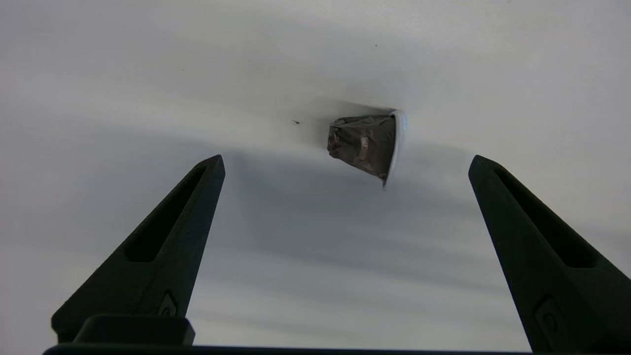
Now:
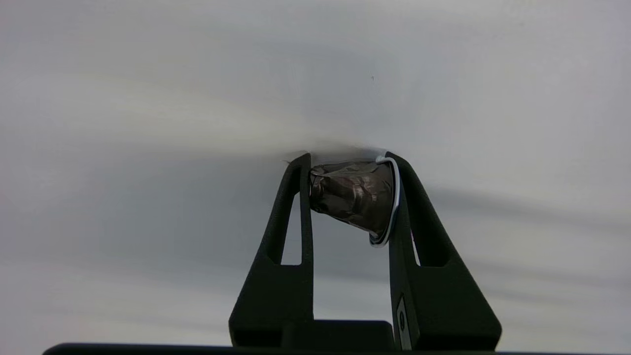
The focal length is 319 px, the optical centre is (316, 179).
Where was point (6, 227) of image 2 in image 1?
[21, 177]
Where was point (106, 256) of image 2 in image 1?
[114, 211]
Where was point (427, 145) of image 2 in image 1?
[424, 111]
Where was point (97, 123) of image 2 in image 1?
[118, 75]
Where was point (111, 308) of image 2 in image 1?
hidden
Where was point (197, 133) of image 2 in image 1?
[211, 89]
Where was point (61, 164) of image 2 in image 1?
[80, 115]
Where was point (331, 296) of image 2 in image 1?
[328, 262]
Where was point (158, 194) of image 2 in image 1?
[169, 149]
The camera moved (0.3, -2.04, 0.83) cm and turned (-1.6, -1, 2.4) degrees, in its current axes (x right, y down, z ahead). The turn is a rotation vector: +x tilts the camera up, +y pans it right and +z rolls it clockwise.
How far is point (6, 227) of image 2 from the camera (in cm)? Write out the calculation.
In image 1: (21, 177)
Lens distortion: small
Corrected for the turn = (21, 177) rotated by (1.6, 1, -2.4) degrees = (31, 180)
Shift in y = 180 - 227 = -47 px
Pixels from centre = 180 - 179 = 1 px
Depth = (focal length * move down - pixels from centre * move ahead) / shift = (319 * (-2.04) - 1 * 0.83) / (-47) = (-650.76 - 0.83) / (-47) = -651.59 / (-47) = 13.9 cm
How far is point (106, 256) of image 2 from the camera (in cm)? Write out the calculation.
In image 1: (114, 211)
Lens distortion: small
Corrected for the turn = (114, 211) rotated by (1.6, 1, -2.4) degrees = (124, 210)
Shift in y = 210 - 256 = -46 px
Pixels from centre = 210 - 179 = 31 px
Depth = (focal length * move down - pixels from centre * move ahead) / shift = (319 * (-2.04) - 31 * 0.83) / (-46) = (-650.76 - 25.73) / (-46) = -676.49 / (-46) = 14.7 cm
